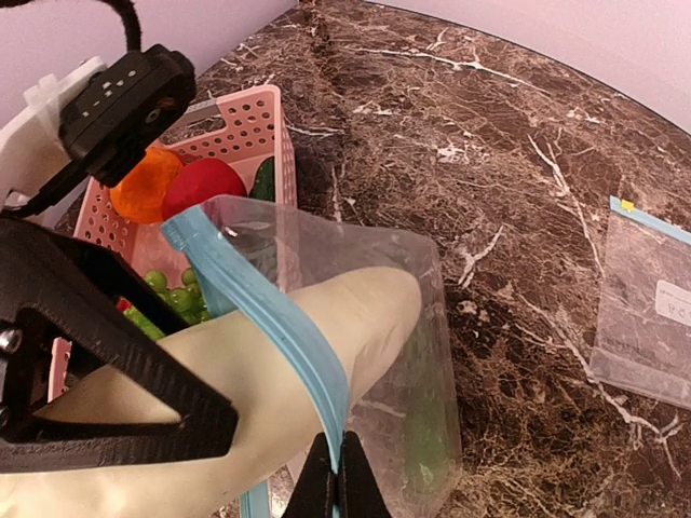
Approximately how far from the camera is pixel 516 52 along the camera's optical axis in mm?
404

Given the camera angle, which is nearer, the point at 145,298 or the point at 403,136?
the point at 145,298

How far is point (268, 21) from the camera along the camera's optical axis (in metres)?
0.543

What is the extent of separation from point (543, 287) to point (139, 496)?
30.4 cm

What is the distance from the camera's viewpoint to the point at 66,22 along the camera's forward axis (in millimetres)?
327

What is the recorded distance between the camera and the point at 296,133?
1.301ft

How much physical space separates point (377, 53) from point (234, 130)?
23.2cm

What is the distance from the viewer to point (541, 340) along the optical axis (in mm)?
257

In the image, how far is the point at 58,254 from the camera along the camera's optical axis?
72 millimetres

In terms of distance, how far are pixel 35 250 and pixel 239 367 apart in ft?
0.216

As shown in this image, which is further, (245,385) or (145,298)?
(145,298)

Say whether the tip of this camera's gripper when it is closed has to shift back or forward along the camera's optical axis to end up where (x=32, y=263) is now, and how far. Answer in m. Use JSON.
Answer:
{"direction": "back", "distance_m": 0.031}

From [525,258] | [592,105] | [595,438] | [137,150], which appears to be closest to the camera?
[137,150]

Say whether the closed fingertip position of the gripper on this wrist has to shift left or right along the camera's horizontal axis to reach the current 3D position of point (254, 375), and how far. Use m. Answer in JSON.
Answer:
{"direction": "left", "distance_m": 0.025}

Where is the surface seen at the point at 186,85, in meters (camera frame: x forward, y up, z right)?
(0.119, 0.064, -0.055)

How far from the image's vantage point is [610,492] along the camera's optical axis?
0.191m

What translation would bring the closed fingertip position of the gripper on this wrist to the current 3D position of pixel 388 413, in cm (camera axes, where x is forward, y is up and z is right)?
(14.5, -5.4, 3.6)

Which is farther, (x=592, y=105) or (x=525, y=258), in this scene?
(x=592, y=105)

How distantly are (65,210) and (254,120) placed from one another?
1.110 ft

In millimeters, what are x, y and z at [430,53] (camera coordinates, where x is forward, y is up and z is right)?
(424, 270, 124)

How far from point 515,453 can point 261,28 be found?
664 mm

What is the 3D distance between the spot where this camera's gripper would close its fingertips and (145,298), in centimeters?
10.3

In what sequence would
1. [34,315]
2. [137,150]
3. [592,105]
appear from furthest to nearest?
1. [592,105]
2. [137,150]
3. [34,315]

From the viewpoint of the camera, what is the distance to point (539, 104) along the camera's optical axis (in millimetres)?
359

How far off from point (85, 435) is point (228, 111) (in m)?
0.321

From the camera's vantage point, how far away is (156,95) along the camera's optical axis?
0.106 meters

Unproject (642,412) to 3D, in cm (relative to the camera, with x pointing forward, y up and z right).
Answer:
(21.1, -12.5, 25.0)
